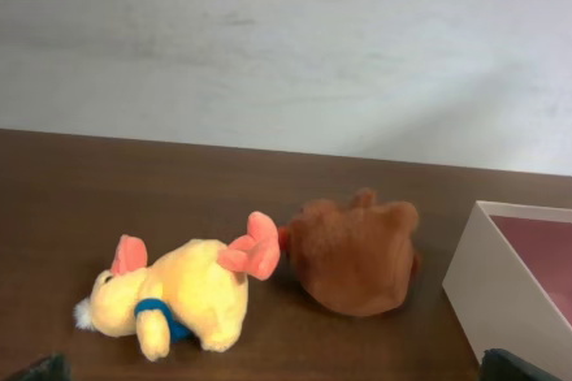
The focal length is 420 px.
Suppose the brown plush toy leans over sideways onto the orange-yellow plush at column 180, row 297. Which side of the brown plush toy should be propped, right or left, camera's view?
left
If I push the orange-yellow plush from its right side, will it move away from the centre or toward the centre of the photo?
away from the centre
